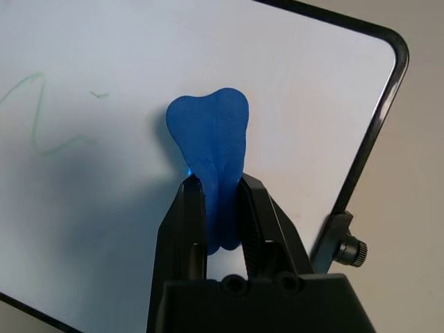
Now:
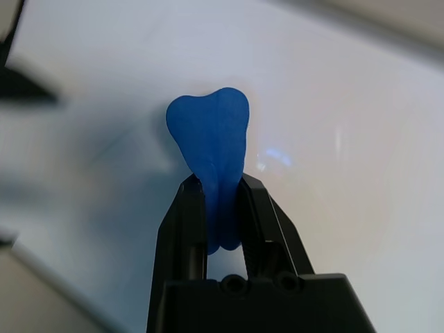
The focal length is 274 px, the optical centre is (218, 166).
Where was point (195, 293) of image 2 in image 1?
on the gripper
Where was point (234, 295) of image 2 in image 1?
on the gripper
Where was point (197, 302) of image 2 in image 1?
on the gripper
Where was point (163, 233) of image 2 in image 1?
on the gripper
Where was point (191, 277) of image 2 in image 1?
on the gripper
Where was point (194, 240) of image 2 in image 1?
on the gripper
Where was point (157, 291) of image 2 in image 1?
on the gripper
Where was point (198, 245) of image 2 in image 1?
on the gripper
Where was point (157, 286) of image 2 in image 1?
on the gripper
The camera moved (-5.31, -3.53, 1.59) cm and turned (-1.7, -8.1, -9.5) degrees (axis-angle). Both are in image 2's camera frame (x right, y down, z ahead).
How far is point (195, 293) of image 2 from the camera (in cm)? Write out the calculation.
Match in image 1: it moves with the camera, so can't triangulate
Estimated depth ≈ 6.2 cm
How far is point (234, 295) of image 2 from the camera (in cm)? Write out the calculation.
Match in image 1: it moves with the camera, so can't triangulate
Estimated depth ≈ 6.2 cm
